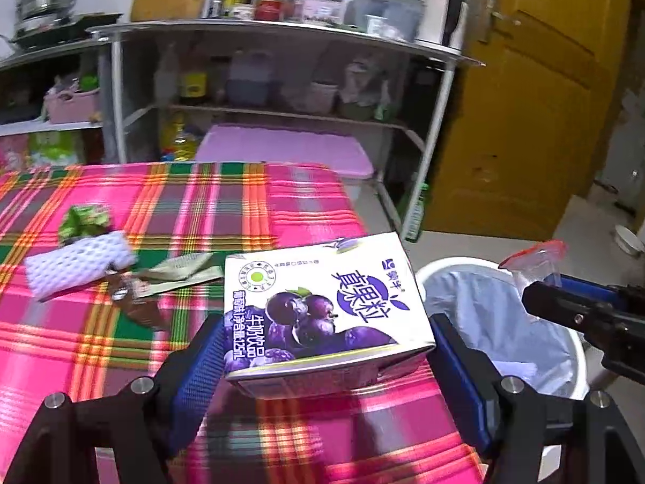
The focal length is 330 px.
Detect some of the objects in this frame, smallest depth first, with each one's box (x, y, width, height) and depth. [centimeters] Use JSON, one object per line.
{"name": "white foam fruit net", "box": [24, 231, 112, 69], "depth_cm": 22.7}
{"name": "brown wrapper", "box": [106, 270, 64, 61], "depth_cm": 23.0}
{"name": "green plastic wrapper", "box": [58, 204, 54, 42], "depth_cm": 25.7}
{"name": "white trash can", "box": [416, 257, 173, 222], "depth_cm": 41.6}
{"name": "pink plastic basket", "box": [45, 89, 54, 35], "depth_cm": 73.6}
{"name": "purple plastic storage box", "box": [195, 124, 178, 77], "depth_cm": 105.4}

